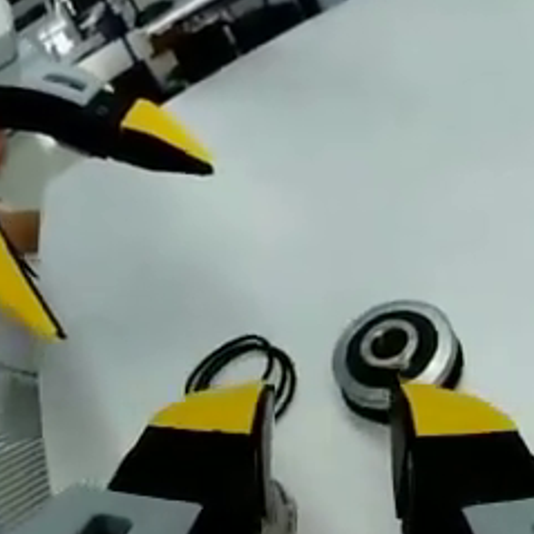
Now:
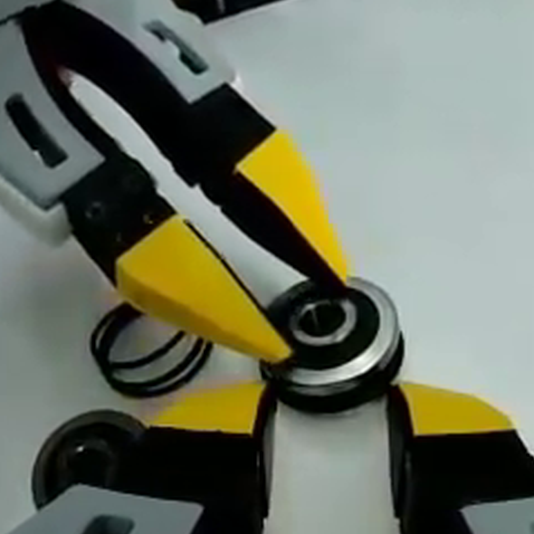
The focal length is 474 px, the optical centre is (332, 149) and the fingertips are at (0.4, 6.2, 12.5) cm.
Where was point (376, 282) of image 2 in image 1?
[429, 302]
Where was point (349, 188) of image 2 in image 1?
[385, 211]
